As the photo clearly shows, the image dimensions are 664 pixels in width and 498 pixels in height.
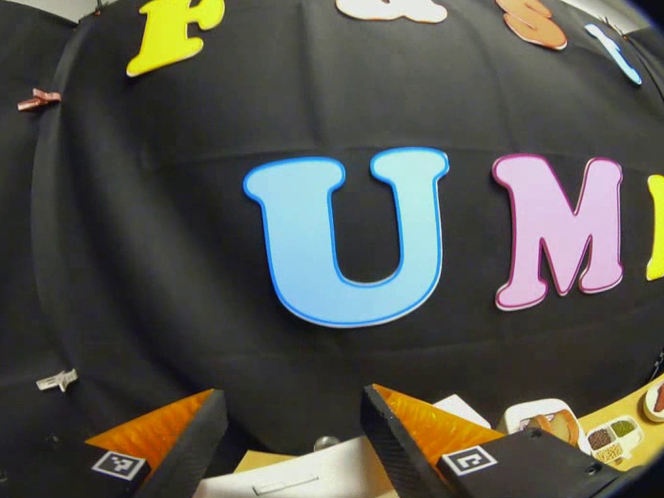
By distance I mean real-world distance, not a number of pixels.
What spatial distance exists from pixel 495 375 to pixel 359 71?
2.218ft

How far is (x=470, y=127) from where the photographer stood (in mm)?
455

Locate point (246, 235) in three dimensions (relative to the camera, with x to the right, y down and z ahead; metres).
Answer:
(-0.140, -0.026, 0.486)

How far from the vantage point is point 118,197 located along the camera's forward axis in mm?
469

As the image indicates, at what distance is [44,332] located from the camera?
16.28 inches

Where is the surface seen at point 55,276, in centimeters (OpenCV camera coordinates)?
(-58.0, 6.7, 44.9)

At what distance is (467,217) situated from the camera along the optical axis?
468 mm

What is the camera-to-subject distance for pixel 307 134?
468 mm

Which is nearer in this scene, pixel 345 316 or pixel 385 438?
pixel 385 438

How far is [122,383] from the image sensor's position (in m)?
0.498

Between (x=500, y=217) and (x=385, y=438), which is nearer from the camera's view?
(x=385, y=438)

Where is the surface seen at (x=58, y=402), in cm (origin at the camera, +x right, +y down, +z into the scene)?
(-59.0, 40.1, 38.8)

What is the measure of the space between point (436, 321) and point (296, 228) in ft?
0.961

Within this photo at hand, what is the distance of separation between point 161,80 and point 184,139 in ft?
0.594

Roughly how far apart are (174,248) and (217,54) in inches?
17.43

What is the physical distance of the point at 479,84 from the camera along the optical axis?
1.464 feet

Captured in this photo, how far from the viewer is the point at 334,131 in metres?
0.467

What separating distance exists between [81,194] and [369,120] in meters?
0.588

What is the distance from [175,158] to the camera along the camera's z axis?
477mm

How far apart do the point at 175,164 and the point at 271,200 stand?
0.662ft

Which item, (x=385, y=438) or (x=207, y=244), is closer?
(x=385, y=438)
